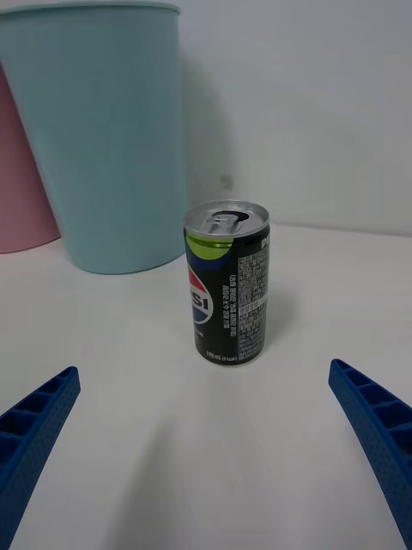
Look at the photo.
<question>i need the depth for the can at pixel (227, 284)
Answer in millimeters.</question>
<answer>Depth: 198 millimeters.</answer>
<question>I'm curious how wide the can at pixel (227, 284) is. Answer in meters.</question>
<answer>0.050 meters, roughly.</answer>
